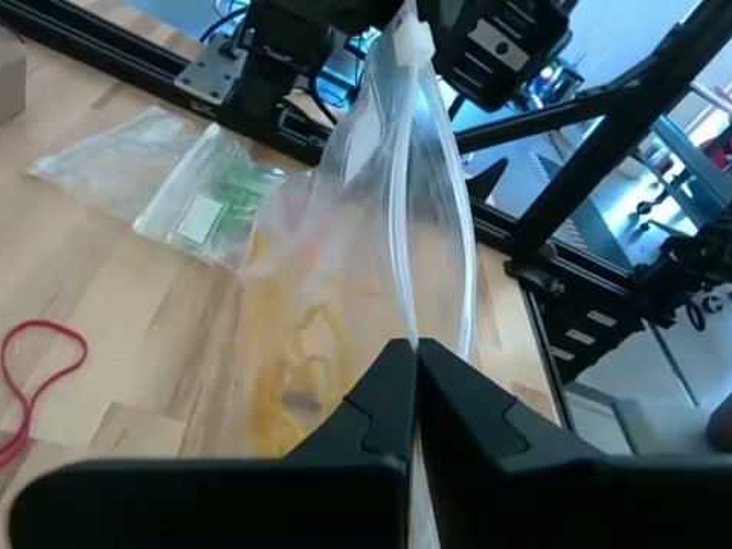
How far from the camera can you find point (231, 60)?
0.584 metres

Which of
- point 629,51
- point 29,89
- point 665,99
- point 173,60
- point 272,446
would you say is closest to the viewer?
point 272,446

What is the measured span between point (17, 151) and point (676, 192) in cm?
371.3

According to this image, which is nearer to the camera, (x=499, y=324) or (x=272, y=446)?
(x=272, y=446)

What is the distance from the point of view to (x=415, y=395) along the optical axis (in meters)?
0.080

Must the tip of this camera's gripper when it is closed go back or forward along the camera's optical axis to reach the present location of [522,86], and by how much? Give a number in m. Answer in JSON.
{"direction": "forward", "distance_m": 0.133}

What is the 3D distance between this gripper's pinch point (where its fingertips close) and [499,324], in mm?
432

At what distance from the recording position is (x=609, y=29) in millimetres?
3738

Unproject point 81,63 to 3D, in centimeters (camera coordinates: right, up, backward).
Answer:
(-28.6, 21.3, -49.7)

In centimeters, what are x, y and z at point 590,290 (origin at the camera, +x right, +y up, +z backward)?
(30.4, -2.2, -66.1)

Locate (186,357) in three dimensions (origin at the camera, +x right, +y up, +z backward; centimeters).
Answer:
(-11.7, -5.4, -32.3)

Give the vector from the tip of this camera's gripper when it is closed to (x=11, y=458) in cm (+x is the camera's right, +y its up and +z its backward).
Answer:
(-18.4, -7.0, -13.0)

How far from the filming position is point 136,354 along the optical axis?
30.8 centimetres

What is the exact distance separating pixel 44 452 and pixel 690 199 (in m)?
3.713

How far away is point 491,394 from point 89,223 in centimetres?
36.7

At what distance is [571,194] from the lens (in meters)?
0.569

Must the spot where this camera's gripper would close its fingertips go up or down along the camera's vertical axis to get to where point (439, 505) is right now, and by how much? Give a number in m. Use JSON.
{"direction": "down", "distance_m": 0.018}

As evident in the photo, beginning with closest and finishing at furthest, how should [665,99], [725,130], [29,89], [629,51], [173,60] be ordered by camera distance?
1. [29,89]
2. [665,99]
3. [173,60]
4. [725,130]
5. [629,51]

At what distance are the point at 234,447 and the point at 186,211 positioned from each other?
0.193m

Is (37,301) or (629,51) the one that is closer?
(37,301)

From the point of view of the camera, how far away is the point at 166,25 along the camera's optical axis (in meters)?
0.643

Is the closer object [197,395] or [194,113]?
[197,395]

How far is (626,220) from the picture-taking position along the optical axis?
354.7cm

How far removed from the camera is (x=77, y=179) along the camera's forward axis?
1.258 feet

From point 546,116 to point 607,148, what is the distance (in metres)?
0.080

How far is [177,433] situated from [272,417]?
55mm

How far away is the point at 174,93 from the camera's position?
20.29 inches
